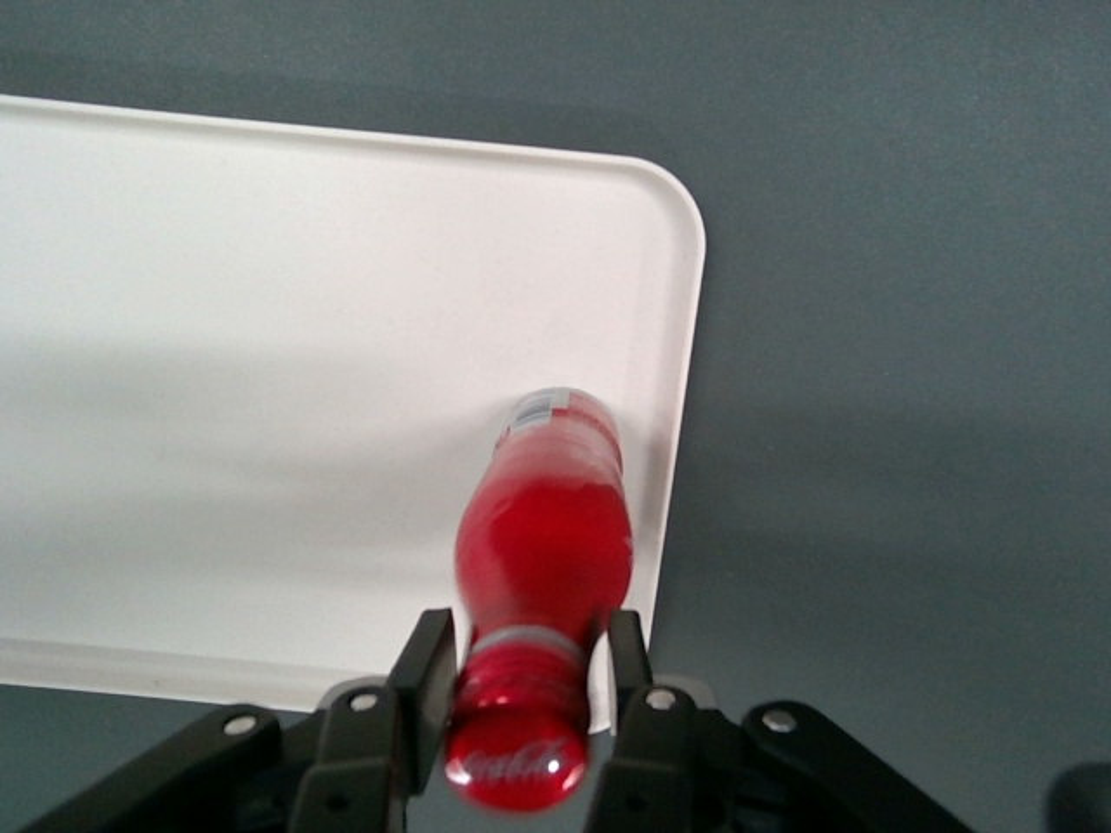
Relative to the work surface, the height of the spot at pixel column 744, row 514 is 0.0 cm.
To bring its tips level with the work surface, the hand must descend 15.4 cm.
